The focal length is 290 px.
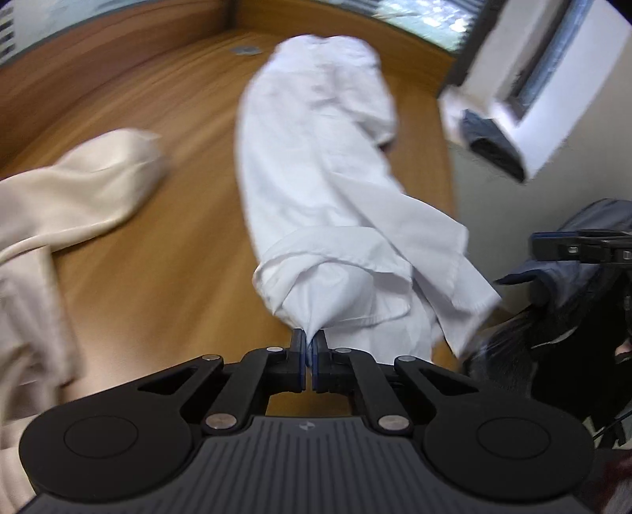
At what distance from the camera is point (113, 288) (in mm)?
188

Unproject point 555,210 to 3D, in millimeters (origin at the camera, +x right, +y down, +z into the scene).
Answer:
(853, -181, 774)

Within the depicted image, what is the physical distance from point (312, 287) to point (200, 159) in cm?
20.4

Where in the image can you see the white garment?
(316, 165)

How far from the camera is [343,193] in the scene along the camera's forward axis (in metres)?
0.237

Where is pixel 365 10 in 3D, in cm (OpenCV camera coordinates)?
(12.2, -59.8, 50.5)

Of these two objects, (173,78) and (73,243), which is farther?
(173,78)

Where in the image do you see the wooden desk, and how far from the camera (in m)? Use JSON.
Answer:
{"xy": [157, 246], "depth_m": 0.217}

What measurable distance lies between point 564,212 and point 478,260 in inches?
16.30

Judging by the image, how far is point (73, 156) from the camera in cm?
22.1

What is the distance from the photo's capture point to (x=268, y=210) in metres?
0.233

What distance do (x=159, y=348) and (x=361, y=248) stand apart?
0.155 meters

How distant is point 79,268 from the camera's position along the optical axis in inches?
7.34

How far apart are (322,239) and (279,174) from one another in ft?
0.304

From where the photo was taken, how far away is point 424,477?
0.141 ft

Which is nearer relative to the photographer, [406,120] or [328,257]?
[328,257]

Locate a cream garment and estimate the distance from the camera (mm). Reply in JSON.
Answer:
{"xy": [70, 197], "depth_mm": 198}

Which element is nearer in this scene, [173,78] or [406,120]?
[173,78]

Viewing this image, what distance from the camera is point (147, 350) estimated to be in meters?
0.174

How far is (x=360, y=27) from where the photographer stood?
1.756 ft
